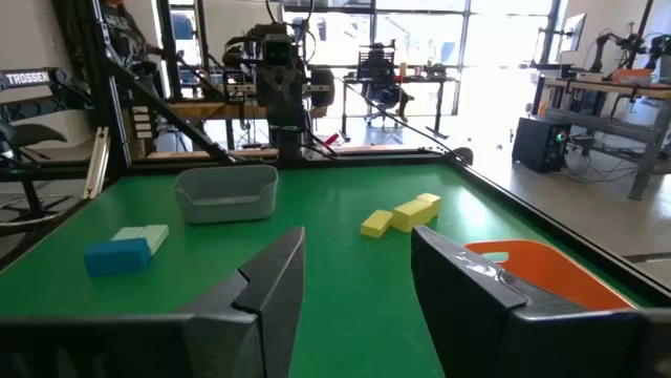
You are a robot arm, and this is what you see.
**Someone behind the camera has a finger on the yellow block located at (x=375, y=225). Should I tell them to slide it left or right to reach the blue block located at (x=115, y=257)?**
Left.

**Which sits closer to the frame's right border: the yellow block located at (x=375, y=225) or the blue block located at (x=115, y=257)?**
The yellow block.

